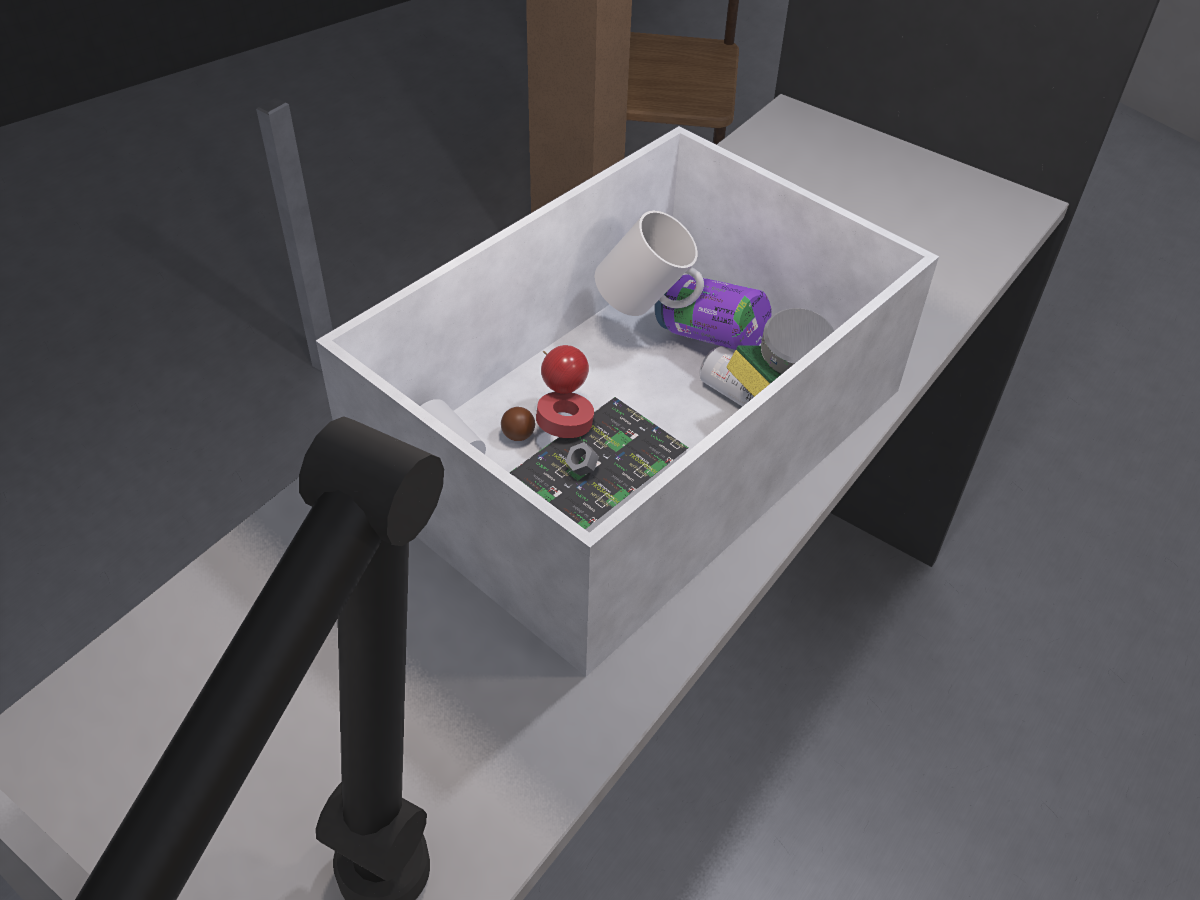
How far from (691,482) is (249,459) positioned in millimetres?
1776

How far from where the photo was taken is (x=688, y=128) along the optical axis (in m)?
3.68

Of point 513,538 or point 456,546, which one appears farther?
point 456,546

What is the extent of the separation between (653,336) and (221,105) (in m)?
2.69

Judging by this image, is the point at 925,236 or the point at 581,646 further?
the point at 925,236

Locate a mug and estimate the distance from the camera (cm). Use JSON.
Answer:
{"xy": [644, 271], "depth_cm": 139.8}

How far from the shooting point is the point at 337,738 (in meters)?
1.13

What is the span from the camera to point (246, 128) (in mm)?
3609

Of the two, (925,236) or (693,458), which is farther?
(925,236)

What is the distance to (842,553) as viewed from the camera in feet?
8.22

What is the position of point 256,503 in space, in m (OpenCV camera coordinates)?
(-0.776, 0.121, 2.560)

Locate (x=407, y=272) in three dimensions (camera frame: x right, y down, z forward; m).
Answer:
(-0.533, -0.491, 3.136)

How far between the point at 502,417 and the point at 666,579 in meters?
0.32

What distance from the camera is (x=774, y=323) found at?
1.35m

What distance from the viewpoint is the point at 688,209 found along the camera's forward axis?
5.146 ft

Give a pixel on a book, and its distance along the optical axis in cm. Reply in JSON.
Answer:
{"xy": [615, 470], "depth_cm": 134.7}

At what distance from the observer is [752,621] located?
2377 mm

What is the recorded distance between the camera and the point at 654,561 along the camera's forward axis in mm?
1162

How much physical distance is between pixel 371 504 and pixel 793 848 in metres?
1.58
